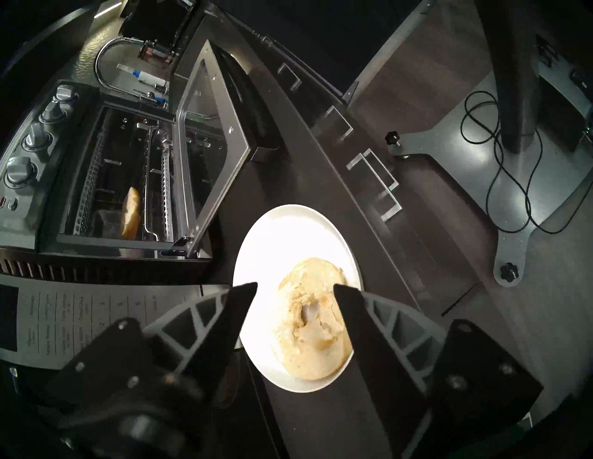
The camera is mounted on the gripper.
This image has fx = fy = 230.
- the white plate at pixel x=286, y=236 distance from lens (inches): 10
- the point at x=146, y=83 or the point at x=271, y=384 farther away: point at x=146, y=83
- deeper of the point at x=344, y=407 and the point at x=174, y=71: point at x=174, y=71
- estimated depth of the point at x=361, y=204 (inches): 8
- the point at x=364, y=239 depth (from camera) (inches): 7
